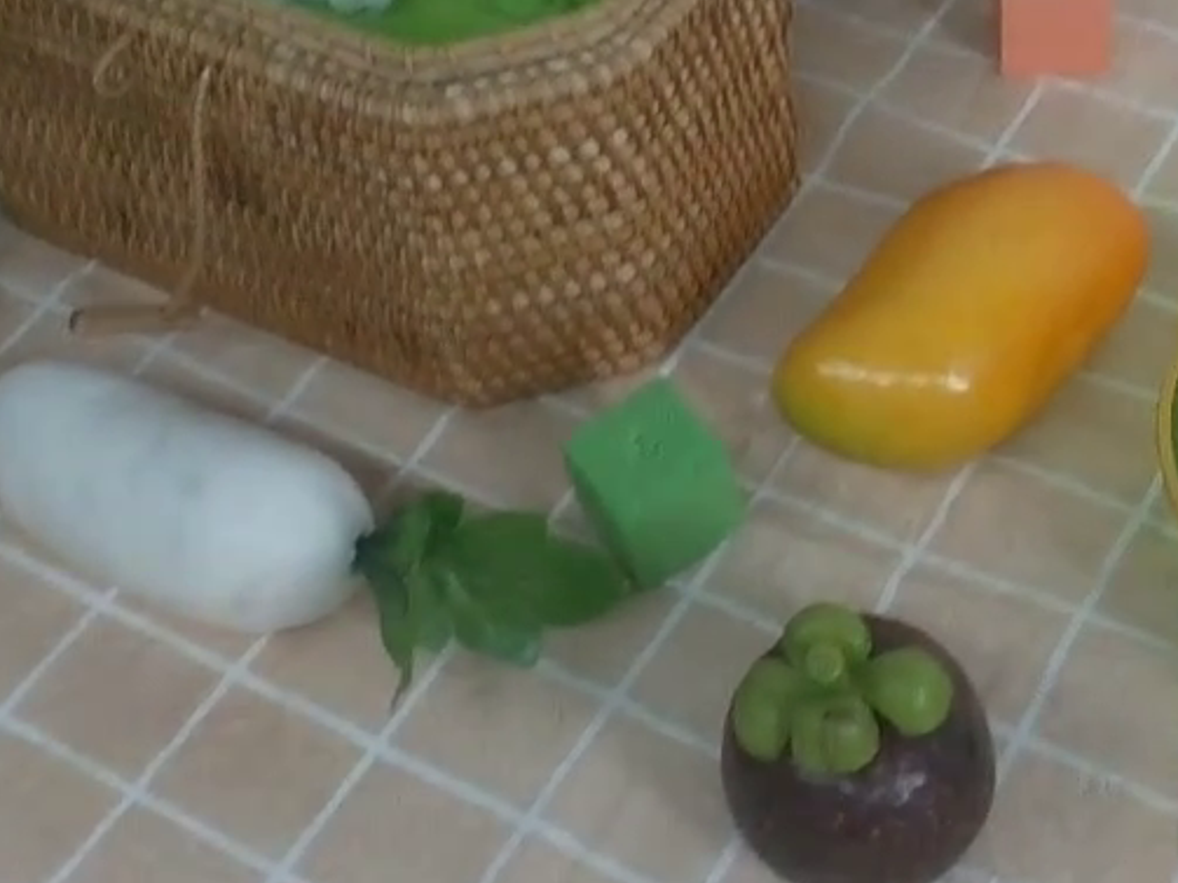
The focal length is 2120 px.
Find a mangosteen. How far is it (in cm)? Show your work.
Location: (853, 724)
Endpoints: (727, 723), (995, 792)
Size in pixels = sqrt((995 - 727)^2 + (792 - 723)^2) = 277 px
Actual size: about 6.3 cm
Depth = focal length * actual size / size in pixels = 2120 * 6.3 / 277 = 48.2 cm
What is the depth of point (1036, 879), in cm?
50.6
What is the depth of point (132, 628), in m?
0.586
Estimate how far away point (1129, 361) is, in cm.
62.2
